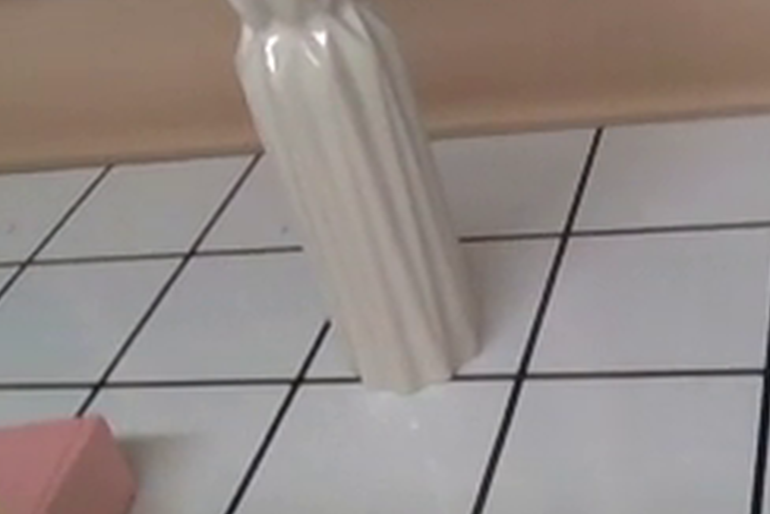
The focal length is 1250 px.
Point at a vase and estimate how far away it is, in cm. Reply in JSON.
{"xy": [329, 93], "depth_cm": 42.9}
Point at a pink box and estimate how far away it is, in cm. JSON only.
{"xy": [55, 480], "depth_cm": 44.4}
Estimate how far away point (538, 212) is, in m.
0.603
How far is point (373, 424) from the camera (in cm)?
50.2
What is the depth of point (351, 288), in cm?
48.1
